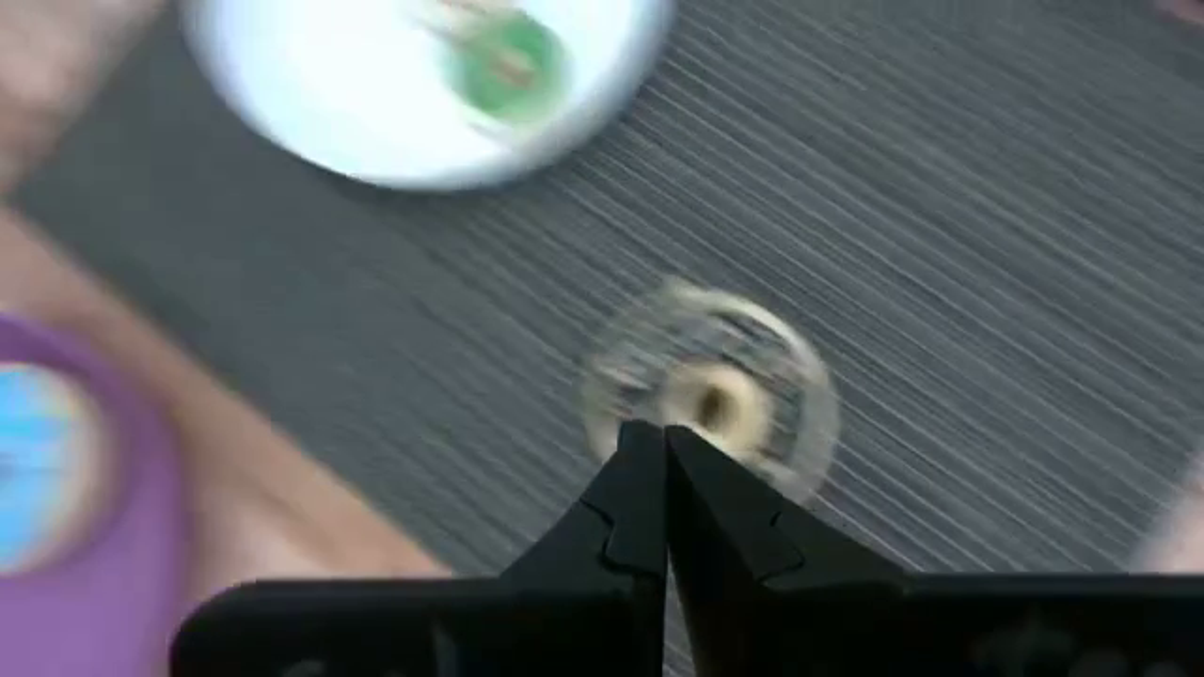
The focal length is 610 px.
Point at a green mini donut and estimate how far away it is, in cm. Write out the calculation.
Position in the image: (508, 55)
Opposite edges: (452, 67), (563, 67)
Size in pixels = 563 - 452 = 111 px
True size: about 4.6 cm
Distance = focal length * true size / size in pixels = 610 * 4.6 / 111 = 25.3 cm
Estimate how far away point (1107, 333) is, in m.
0.235
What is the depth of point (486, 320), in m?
0.253
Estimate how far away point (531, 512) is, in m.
0.241
